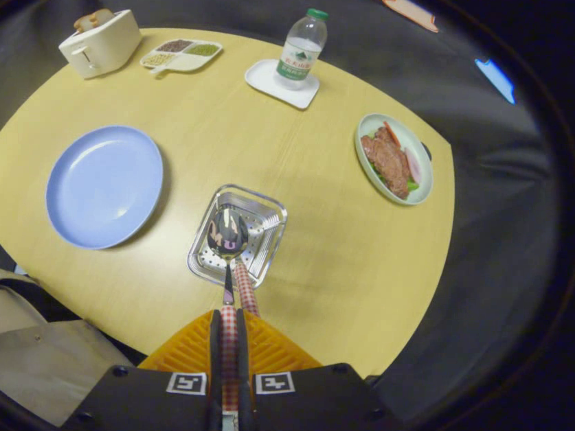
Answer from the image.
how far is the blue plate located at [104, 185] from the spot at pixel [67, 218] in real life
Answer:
9.1 cm
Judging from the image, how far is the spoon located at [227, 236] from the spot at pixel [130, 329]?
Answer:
26.2 cm
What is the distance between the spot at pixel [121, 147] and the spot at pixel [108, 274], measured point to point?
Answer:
23.4 cm
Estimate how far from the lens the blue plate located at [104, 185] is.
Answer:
25.7 cm
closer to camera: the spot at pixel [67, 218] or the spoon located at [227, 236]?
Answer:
the spoon located at [227, 236]
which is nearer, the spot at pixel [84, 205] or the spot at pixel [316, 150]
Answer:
the spot at pixel [84, 205]
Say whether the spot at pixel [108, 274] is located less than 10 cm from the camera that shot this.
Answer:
no
